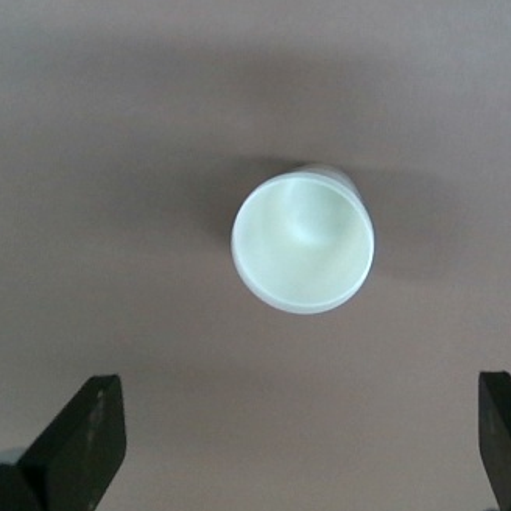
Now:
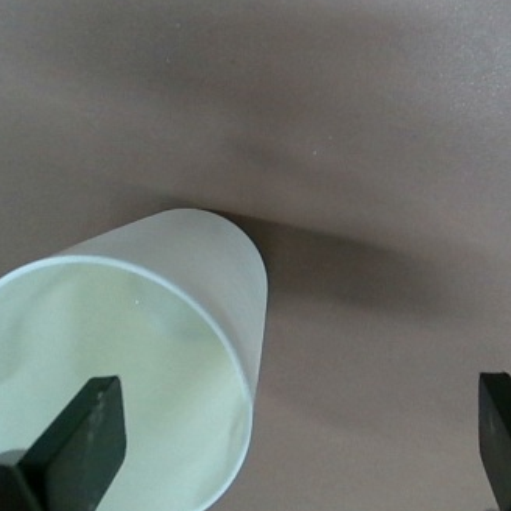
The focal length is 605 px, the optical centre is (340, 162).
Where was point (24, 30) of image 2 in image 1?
[211, 85]
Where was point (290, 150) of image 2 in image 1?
[364, 127]
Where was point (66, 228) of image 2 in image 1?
[245, 190]
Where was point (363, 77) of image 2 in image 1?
[397, 81]
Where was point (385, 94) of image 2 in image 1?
[410, 89]
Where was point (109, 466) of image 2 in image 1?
on the gripper
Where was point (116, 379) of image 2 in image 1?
on the gripper
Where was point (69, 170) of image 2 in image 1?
[244, 157]
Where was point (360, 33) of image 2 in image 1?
[392, 59]
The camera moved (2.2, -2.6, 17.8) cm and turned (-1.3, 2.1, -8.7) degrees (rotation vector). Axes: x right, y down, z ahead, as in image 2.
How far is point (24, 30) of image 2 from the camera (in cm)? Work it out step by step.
Same point in image 1: (211, 85)
Lens distortion: small
With the camera's turn undone = (211, 85) rotated by (1.3, -2.1, 8.7) degrees = (202, 50)
Shift in x = 202 − 24 = 178 px
Pixels from centre = 202 − 340 = -138 px
Depth = (focal length × move right − pixels from centre × move ahead) ÷ shift = (605 × 2.2 − (-138) × 17.8) ÷ 178 = (1331 − (-2456.4)) ÷ 178 = 3787.4 ÷ 178 = 21.3 cm
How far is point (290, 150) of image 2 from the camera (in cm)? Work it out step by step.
Same point in image 1: (364, 127)
Lens distortion: small
With the camera's turn undone = (364, 127) rotated by (1.3, -2.1, 8.7) degrees = (348, 116)
Shift in x = 348 − 290 = 58 px
Pixels from centre = 348 − 340 = 8 px
Depth = (focal length × move right − pixels from centre × move ahead) ÷ shift = (605 × 2.2 − 8 × 17.8) ÷ 58 = (1331 − 142.4) ÷ 58 = 1188.6 ÷ 58 = 20.5 cm
